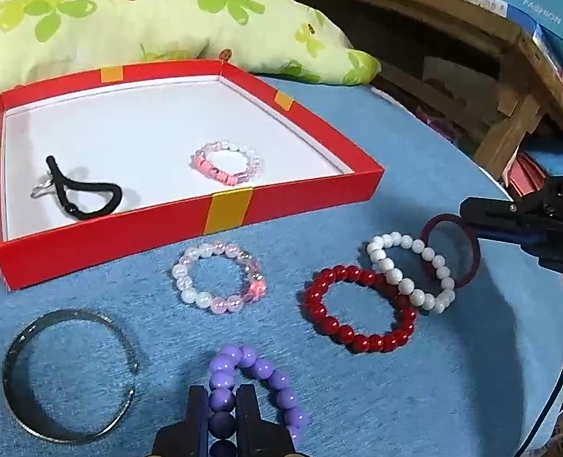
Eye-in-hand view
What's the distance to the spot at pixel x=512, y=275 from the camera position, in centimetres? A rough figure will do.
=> around 30 centimetres
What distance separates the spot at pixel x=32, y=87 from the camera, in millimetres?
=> around 287 millimetres
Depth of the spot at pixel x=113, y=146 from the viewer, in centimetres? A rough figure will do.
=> around 25 centimetres
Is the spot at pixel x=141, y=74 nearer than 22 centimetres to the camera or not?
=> no
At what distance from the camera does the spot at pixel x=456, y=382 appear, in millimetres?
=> around 183 millimetres
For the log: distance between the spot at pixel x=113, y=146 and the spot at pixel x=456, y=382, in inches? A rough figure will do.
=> around 11 inches
